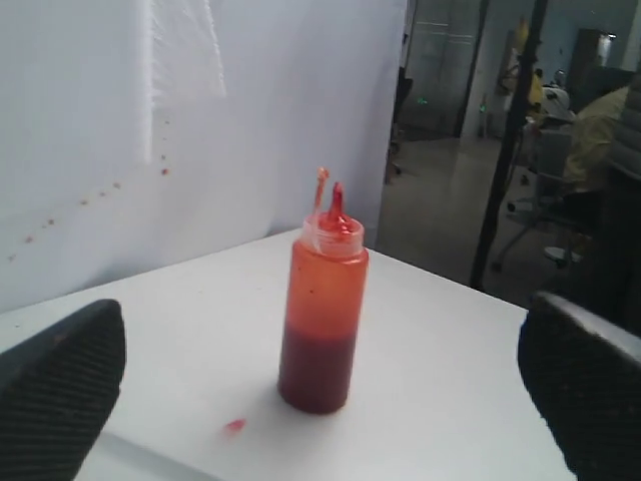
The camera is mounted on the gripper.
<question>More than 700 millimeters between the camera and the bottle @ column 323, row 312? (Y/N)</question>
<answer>N</answer>
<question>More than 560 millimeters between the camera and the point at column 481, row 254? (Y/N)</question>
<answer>Y</answer>
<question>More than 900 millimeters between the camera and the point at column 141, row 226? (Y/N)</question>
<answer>N</answer>
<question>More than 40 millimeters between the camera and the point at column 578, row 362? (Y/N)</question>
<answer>Y</answer>
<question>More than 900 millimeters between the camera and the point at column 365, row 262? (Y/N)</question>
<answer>N</answer>
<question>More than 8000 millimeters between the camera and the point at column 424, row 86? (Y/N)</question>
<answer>N</answer>
